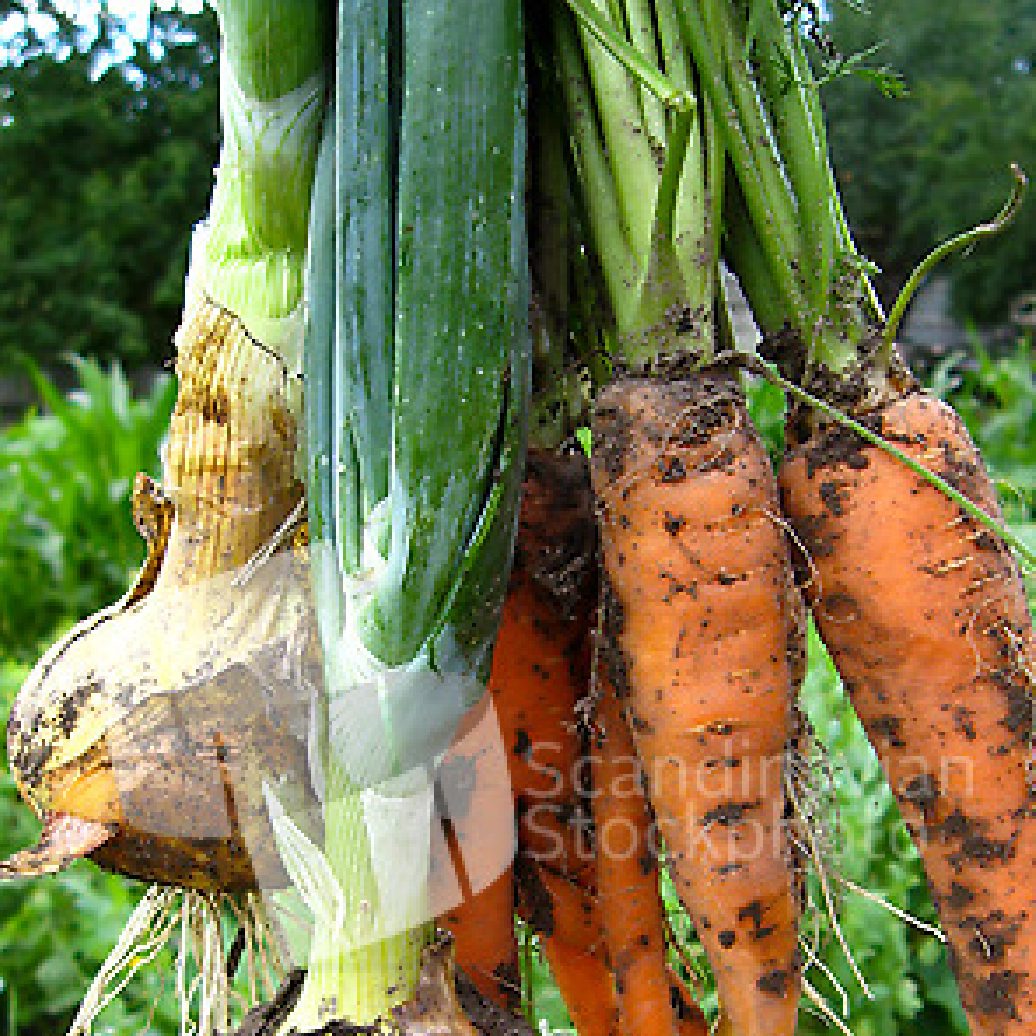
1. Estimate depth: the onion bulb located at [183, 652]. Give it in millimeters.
345
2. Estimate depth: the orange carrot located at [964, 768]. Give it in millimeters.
365
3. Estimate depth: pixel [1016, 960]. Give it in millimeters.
372
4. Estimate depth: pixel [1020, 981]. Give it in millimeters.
373
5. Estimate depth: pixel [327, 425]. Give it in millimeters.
326
